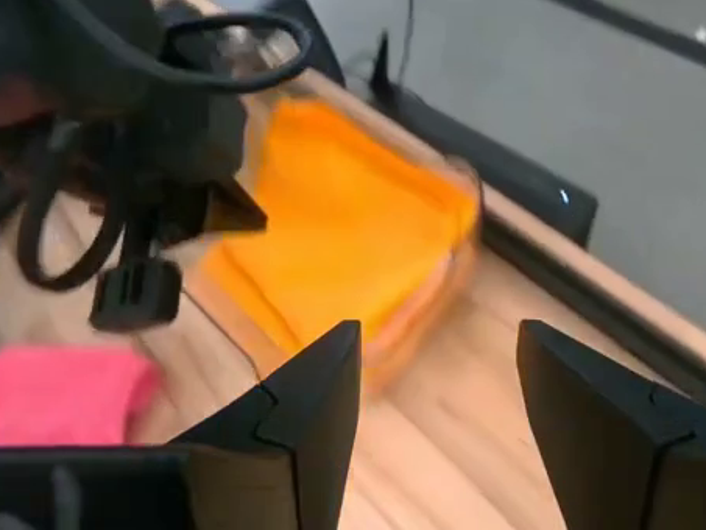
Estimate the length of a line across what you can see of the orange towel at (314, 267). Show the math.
Real size ~ 17.5 cm
Opposite edges: (271, 340), (385, 149)
Size in pixels = sqrt((385 - 271)**2 + (340 - 149)**2) = 222 px
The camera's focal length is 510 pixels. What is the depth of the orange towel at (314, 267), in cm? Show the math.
Depth = focal length * real size / size in pixels = 510 * 17.5 / 222 = 40.2 cm
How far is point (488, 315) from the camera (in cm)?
37.0
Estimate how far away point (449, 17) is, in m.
1.790
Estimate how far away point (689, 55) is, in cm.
151.1
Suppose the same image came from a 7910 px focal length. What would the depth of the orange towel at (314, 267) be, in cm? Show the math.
Depth = focal length * real size / size in pixels = 7910 * 17.5 / 222 = 623.5 cm
